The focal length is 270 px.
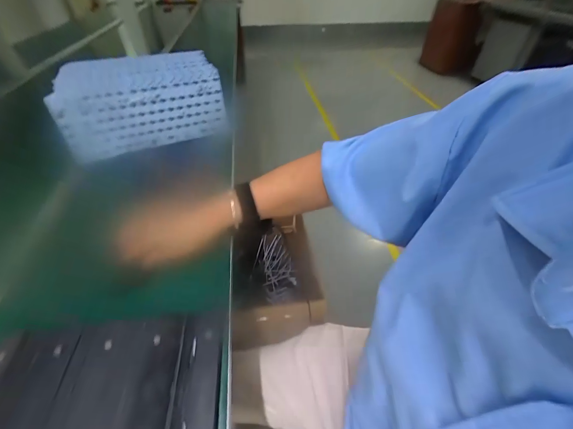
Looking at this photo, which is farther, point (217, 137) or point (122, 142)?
point (217, 137)

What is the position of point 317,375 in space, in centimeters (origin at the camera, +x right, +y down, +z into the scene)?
(5.5, 28.5, 47.9)

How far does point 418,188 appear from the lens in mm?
260

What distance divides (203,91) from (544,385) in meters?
0.646

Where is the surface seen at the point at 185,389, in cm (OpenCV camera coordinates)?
(-10.2, 17.8, 27.4)

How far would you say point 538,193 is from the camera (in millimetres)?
161

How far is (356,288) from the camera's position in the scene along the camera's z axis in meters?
0.561

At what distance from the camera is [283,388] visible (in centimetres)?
47.4

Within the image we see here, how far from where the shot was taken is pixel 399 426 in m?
0.252

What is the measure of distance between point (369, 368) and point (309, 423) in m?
0.226

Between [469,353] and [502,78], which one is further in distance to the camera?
[502,78]

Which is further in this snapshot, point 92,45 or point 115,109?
point 92,45

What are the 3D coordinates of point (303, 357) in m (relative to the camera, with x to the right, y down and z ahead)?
(0.031, 0.262, 0.495)

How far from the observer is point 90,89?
504 millimetres

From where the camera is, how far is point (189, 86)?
1.871ft

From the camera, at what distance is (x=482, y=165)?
0.655 ft

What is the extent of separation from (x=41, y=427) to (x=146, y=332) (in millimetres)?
110

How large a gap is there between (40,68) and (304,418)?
1.315 meters

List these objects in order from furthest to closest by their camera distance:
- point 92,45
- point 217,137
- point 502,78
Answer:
point 92,45, point 217,137, point 502,78

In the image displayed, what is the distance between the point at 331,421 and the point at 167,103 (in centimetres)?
66.2

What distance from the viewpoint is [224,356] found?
30.6 cm

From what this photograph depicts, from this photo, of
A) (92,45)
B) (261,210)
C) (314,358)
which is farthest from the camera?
(92,45)
